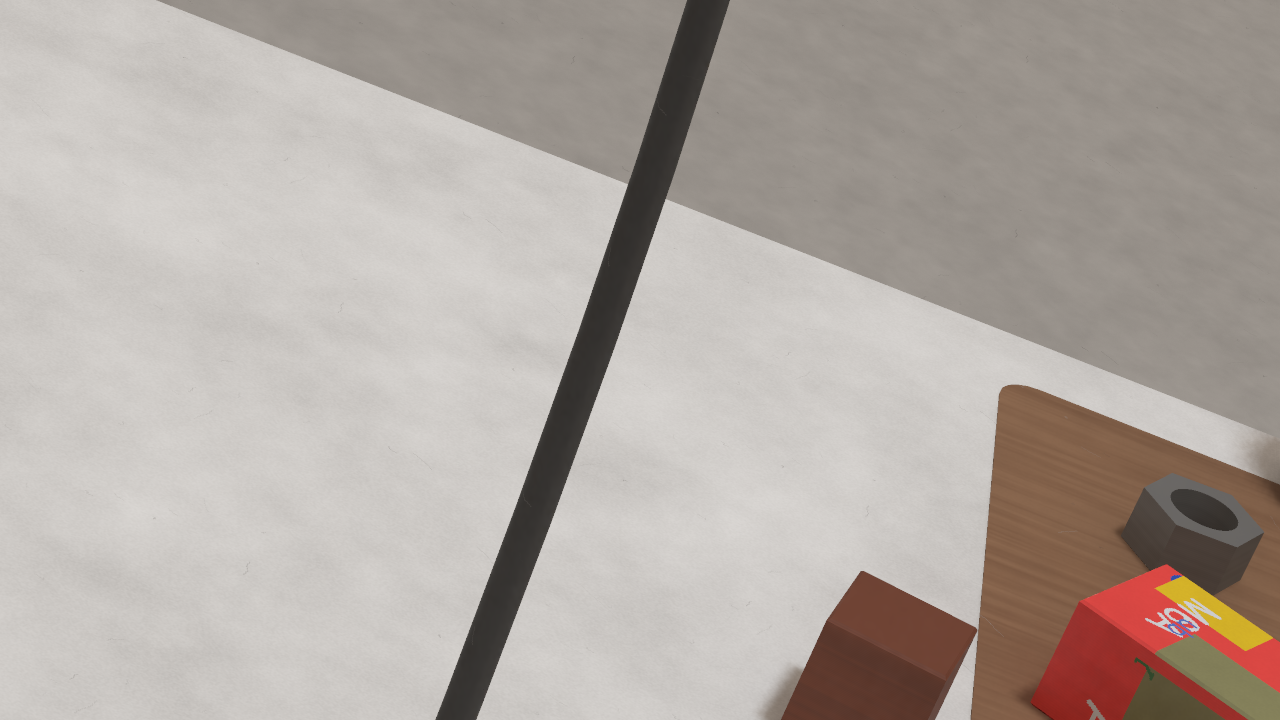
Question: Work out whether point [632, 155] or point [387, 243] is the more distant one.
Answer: point [632, 155]

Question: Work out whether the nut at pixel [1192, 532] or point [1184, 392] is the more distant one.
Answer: point [1184, 392]

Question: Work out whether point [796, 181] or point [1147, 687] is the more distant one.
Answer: point [796, 181]

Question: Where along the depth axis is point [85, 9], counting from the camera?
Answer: 145 cm

